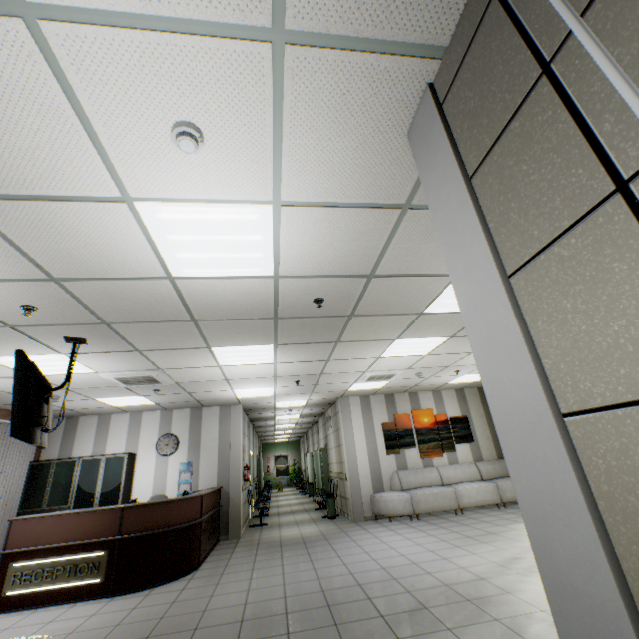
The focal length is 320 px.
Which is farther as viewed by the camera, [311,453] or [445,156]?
[311,453]

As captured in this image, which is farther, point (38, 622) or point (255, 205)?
point (38, 622)

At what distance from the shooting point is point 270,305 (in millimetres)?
3771

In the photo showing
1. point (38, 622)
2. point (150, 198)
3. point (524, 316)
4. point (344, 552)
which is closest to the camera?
point (524, 316)

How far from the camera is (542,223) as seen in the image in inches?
40.6

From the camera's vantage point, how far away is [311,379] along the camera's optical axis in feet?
24.2

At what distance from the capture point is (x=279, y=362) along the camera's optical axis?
235 inches

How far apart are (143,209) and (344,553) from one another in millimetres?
6363

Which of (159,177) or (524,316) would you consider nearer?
(524,316)

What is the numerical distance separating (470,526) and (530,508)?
23.9ft

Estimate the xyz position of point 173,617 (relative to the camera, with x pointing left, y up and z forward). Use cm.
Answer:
(178, -362, 388)

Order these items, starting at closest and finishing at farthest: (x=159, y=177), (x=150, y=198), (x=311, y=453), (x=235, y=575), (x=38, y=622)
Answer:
(x=159, y=177) → (x=150, y=198) → (x=38, y=622) → (x=235, y=575) → (x=311, y=453)

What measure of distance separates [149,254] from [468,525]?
8.01 metres

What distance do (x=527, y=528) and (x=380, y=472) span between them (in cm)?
886

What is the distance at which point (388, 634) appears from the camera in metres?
3.03

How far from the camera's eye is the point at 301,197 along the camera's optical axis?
90.2 inches

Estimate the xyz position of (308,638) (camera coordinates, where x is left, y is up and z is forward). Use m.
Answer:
(0.11, -3.10, 3.11)

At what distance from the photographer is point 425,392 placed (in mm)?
10258

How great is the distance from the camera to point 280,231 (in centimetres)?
260

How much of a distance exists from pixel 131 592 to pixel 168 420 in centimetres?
455

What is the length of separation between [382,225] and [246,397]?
23.0 ft

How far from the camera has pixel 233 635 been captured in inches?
130

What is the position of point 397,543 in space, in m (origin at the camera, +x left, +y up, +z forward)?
(-1.49, -4.26, 6.07)
